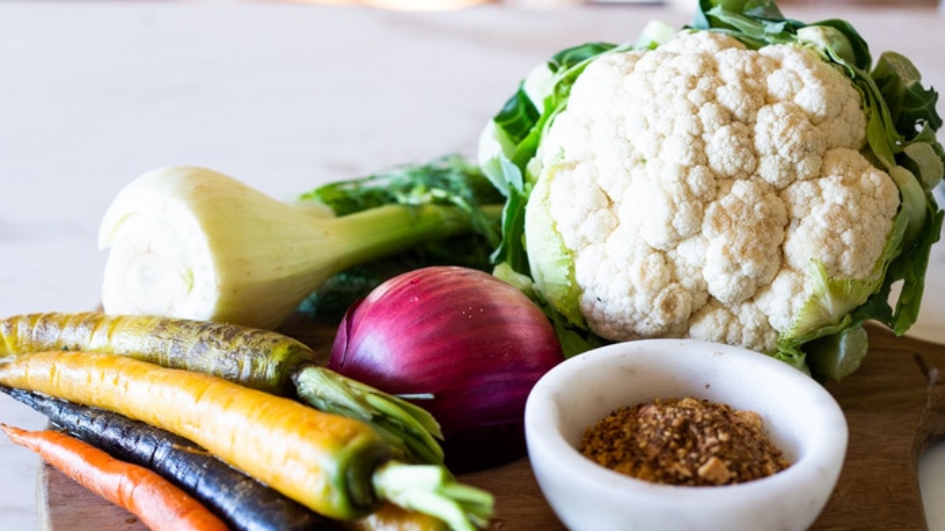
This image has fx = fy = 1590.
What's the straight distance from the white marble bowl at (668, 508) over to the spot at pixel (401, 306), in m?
0.153
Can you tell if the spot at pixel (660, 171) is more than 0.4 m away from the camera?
Yes
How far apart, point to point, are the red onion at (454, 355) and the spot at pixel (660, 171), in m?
0.112
